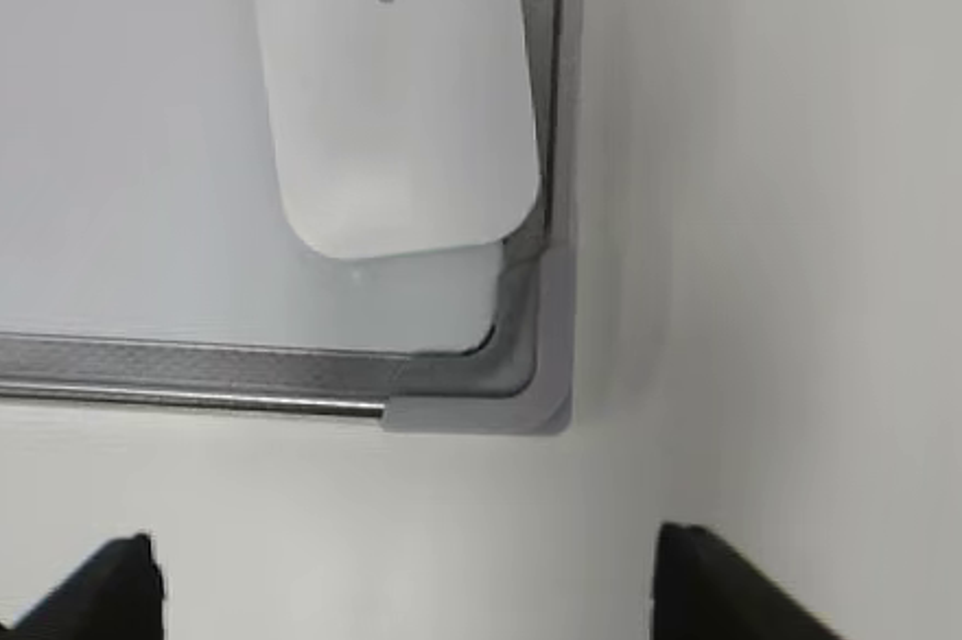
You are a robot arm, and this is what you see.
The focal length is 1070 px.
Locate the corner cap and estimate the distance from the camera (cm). [530, 365], 27 cm
